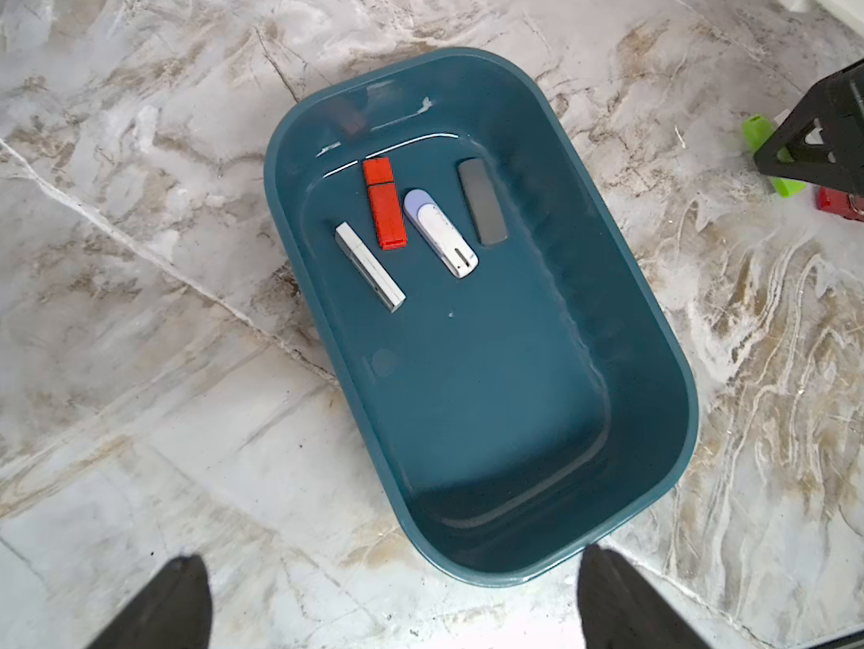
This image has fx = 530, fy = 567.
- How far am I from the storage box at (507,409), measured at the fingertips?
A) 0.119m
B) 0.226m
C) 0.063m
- B
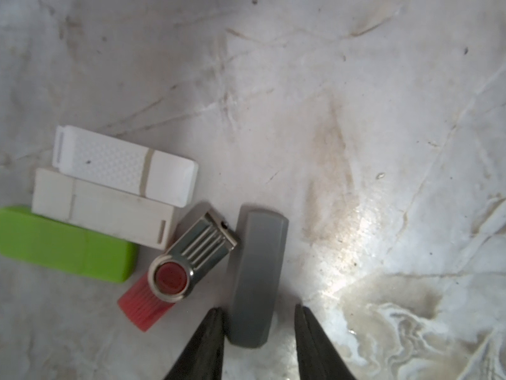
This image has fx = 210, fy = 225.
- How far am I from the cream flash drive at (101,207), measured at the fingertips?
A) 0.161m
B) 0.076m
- B
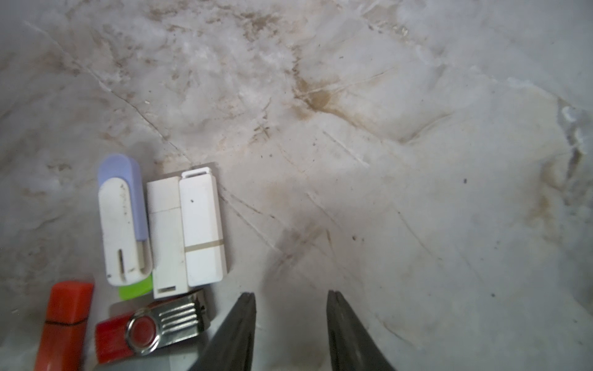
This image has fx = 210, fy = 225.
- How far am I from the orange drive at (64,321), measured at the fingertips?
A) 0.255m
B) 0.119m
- B
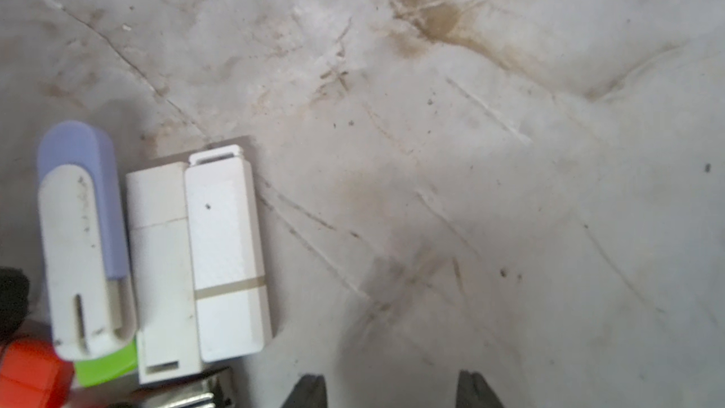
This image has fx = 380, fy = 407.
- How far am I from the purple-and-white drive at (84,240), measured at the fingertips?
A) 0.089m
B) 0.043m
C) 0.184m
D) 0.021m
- A
